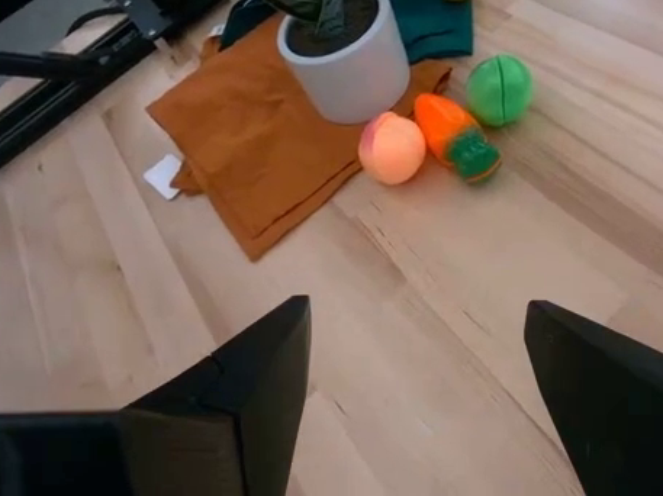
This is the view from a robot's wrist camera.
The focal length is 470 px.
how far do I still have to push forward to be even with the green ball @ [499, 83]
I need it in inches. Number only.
10.0
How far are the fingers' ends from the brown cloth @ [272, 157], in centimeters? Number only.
33.9
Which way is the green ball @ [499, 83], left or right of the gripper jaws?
right
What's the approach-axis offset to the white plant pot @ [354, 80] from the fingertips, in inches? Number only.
11.7
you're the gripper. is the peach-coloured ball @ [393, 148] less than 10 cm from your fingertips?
no
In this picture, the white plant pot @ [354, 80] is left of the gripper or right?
left
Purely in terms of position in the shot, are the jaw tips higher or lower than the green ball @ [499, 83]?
lower
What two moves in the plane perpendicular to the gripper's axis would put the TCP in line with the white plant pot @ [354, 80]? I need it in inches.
left: 0.9 and up: 1.7
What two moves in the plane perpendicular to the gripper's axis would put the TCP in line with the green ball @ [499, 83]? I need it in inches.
right: 3.2 and up: 1.7
